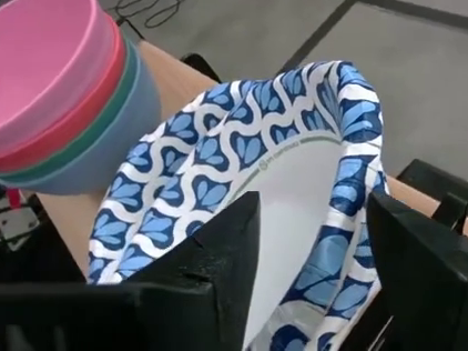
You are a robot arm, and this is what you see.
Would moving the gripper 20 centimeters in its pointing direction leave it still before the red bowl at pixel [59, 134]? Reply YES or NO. NO
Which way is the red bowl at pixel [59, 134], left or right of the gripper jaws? Left
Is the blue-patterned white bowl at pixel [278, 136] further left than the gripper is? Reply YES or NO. YES
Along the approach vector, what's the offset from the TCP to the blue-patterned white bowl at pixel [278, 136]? 126 millimeters
